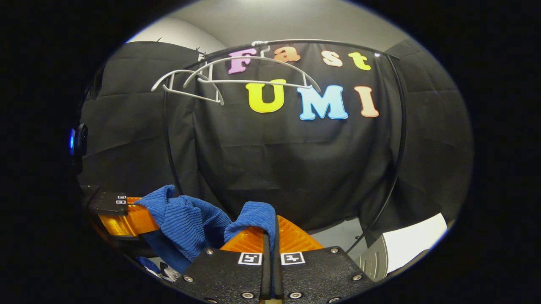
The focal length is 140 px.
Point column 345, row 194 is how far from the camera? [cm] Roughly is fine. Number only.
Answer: 93
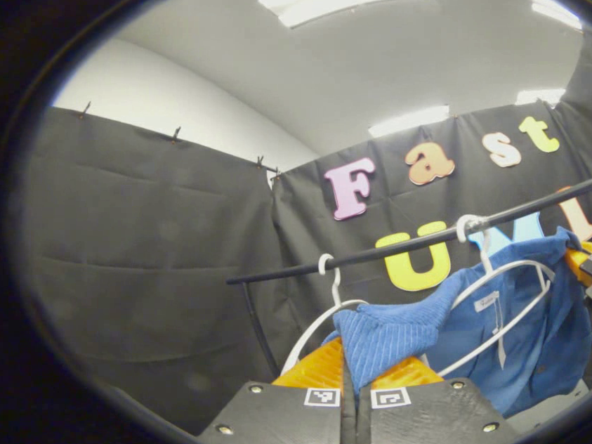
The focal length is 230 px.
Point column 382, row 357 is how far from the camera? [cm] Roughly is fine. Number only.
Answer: 8
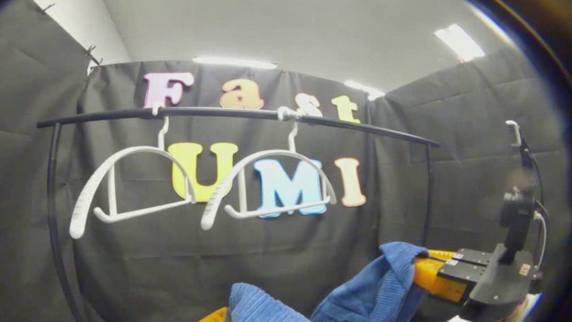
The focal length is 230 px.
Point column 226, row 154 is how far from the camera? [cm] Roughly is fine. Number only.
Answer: 99
